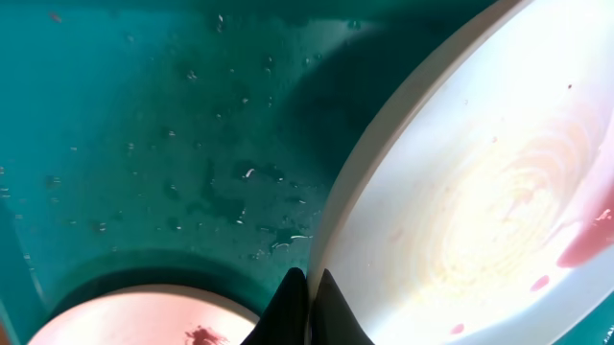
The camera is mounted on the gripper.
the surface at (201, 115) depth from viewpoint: 6.2 inches
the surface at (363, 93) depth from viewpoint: 6.1 inches
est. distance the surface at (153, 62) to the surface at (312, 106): 3.1 inches
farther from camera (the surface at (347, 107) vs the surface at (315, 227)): the surface at (315, 227)
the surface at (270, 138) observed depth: 6.4 inches
